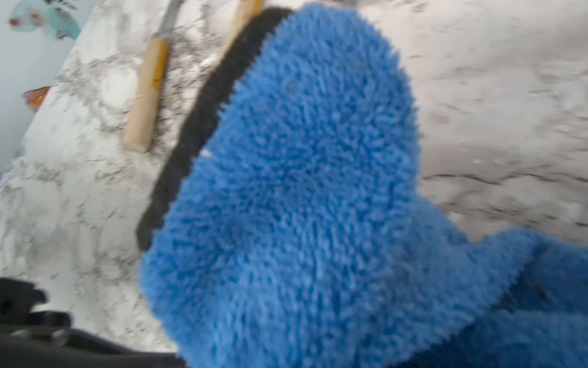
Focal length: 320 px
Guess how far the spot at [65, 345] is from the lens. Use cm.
13.5 centimetres

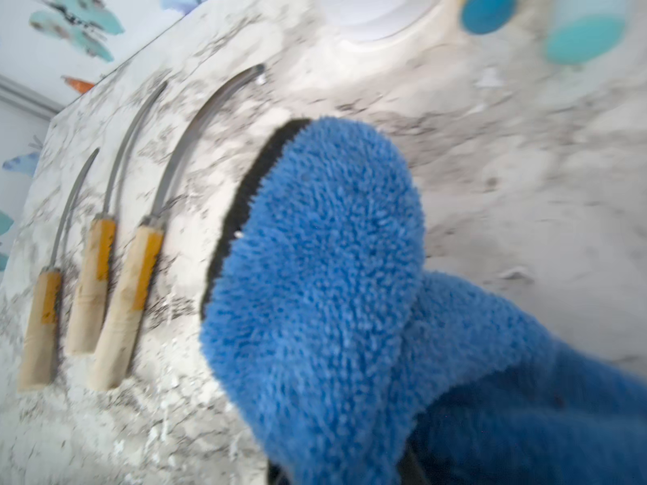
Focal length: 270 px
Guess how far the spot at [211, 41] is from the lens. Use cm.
29.7 centimetres

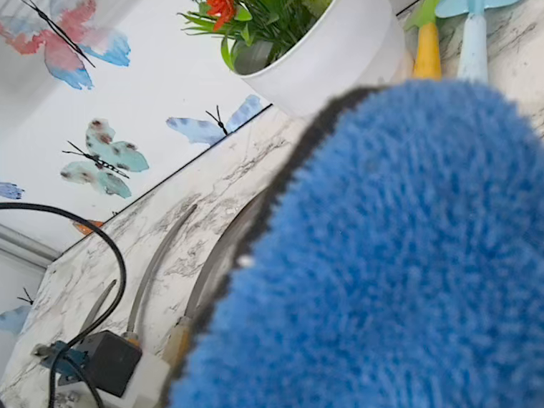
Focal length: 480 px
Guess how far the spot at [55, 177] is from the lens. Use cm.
83.4 centimetres

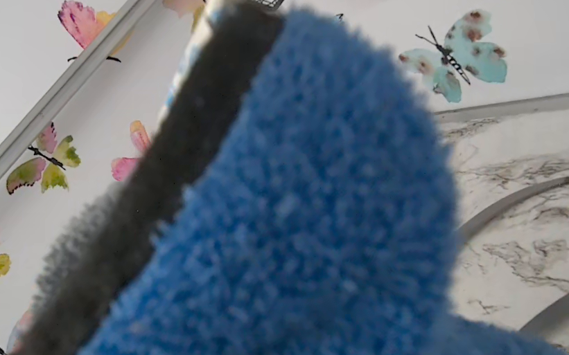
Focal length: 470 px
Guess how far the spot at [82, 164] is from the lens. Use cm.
72.2 centimetres

